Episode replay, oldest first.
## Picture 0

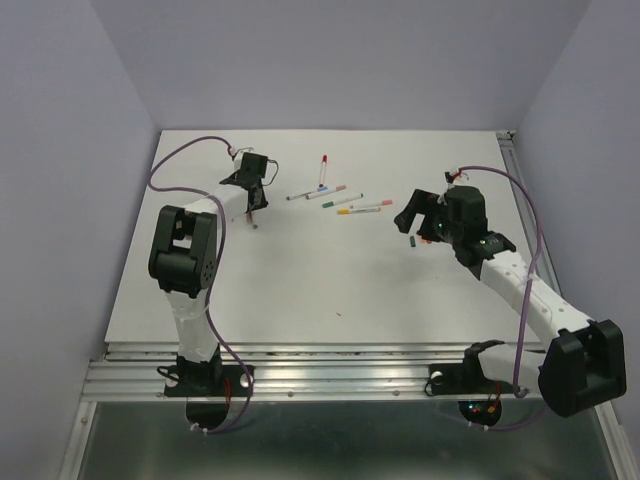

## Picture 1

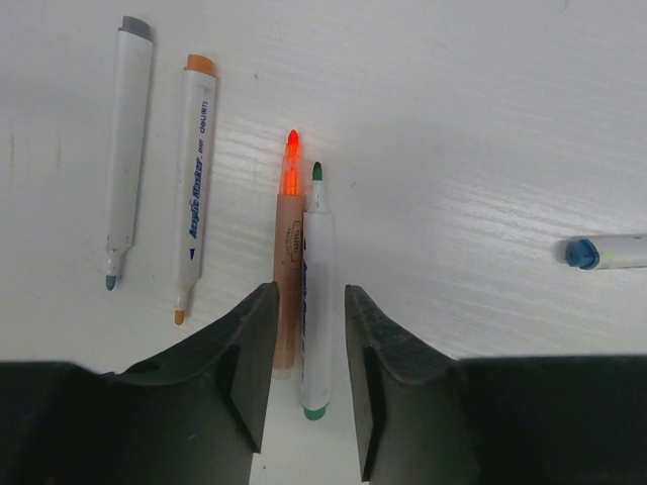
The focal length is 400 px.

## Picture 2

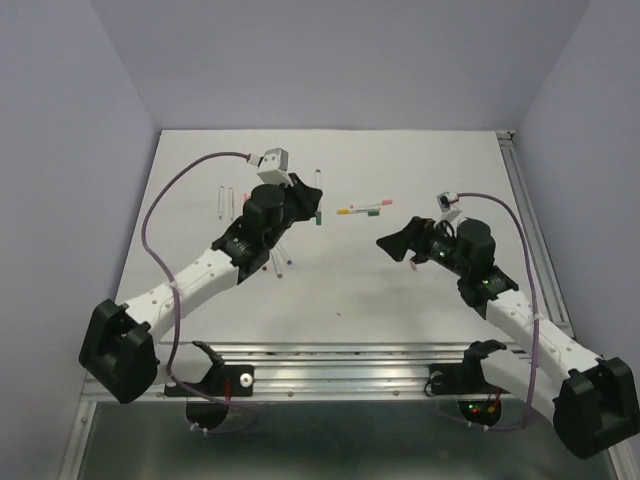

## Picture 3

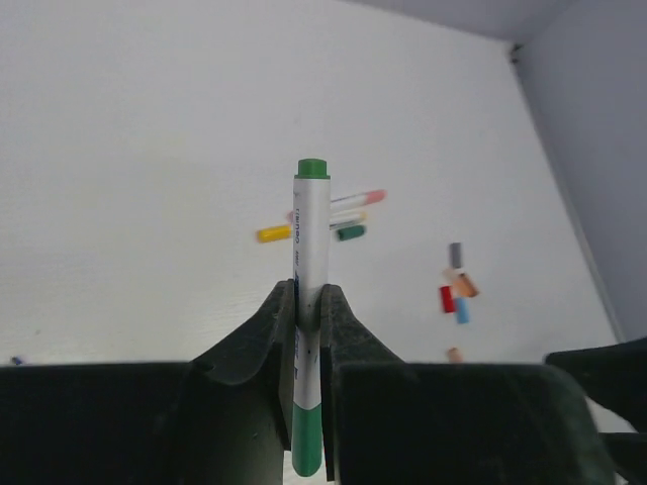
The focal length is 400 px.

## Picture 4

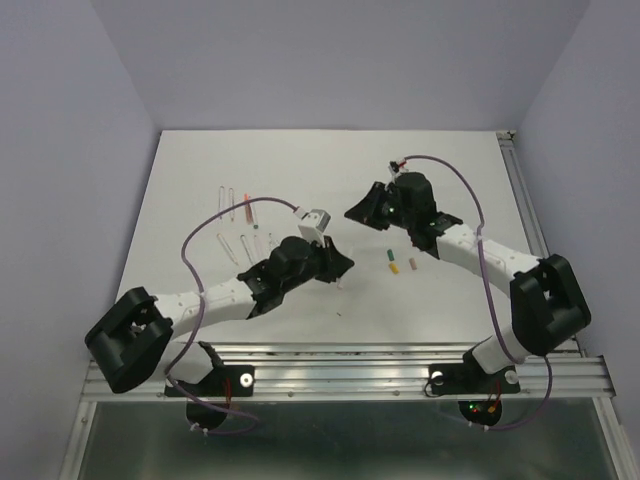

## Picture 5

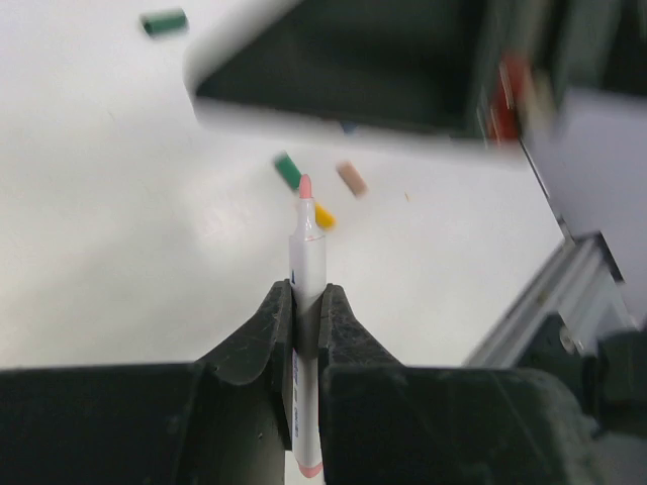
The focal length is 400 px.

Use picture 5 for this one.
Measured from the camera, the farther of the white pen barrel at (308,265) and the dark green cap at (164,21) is the dark green cap.
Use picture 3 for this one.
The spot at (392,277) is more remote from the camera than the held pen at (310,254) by 0.271 metres.
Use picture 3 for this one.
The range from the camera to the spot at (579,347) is 0.502 metres.
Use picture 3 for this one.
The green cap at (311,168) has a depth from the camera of 0.137 metres.
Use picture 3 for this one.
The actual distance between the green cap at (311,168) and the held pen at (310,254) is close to 0.030 metres.
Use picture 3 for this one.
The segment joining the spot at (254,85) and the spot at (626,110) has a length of 0.587 metres.
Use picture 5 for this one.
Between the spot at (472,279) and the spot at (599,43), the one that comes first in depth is the spot at (599,43).
